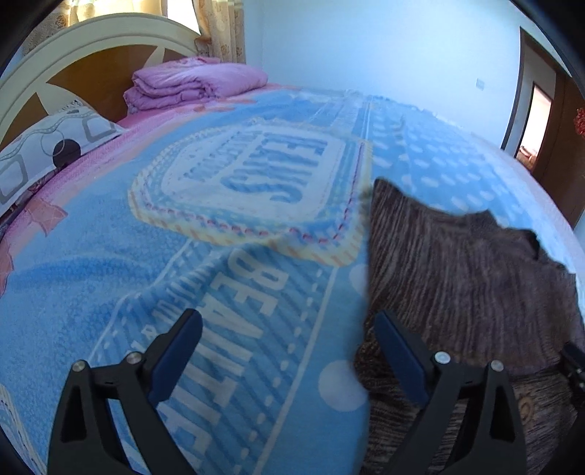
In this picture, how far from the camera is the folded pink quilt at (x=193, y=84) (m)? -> 0.568
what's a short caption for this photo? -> dark fabric item on blue patterned bedding
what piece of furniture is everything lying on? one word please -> bed
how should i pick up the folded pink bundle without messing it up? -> support it from underneath and lift it level so the folds stay together.
